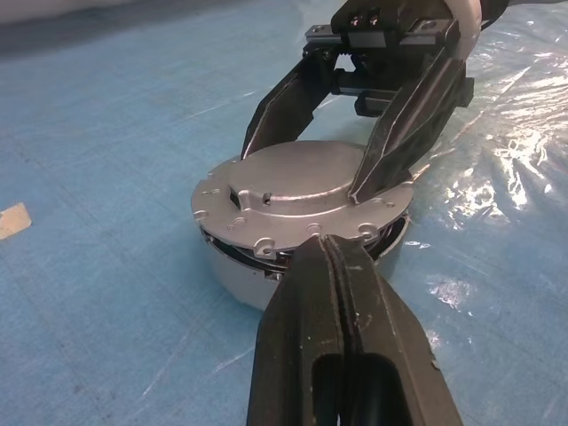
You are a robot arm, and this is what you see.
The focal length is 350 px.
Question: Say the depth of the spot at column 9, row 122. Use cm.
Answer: 28.7 cm

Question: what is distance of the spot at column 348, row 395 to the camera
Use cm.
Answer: 6.1 cm

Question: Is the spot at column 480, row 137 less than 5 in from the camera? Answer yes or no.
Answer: no

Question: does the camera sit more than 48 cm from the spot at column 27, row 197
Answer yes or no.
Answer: no

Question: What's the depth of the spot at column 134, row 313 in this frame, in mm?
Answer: 160 mm

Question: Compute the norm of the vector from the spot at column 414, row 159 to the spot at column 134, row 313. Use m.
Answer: 0.138 m

